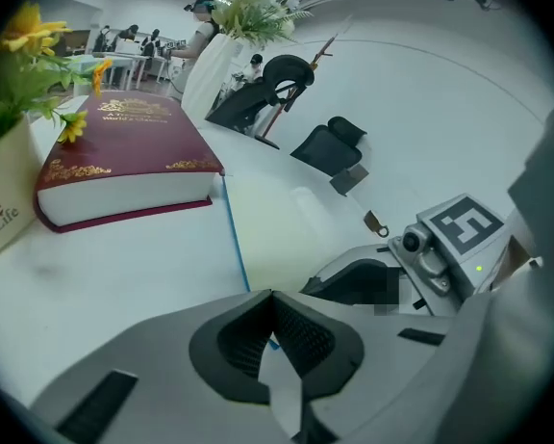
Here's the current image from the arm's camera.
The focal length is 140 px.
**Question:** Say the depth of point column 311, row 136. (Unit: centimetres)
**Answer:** 113.6 centimeters

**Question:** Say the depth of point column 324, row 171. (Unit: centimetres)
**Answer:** 102.8 centimeters

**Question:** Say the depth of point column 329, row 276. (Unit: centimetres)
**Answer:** 13.8 centimeters

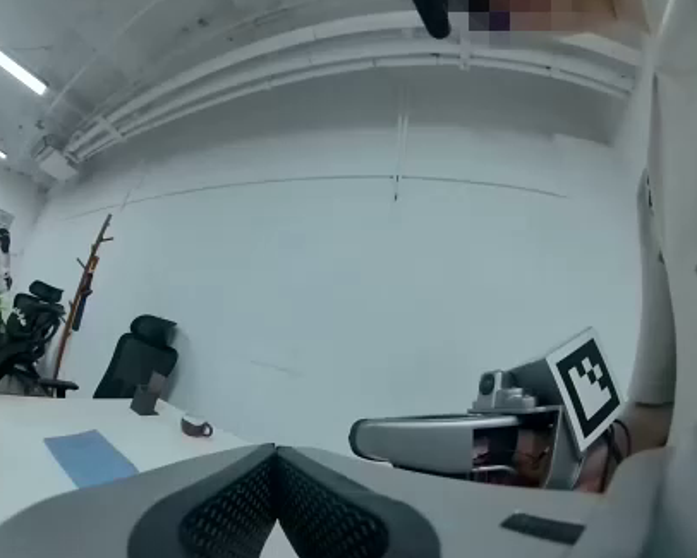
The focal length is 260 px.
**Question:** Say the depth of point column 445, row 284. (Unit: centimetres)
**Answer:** 115.3 centimeters

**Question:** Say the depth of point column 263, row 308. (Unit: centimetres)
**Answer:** 123.5 centimeters

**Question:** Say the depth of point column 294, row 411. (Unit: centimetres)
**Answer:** 102.9 centimeters

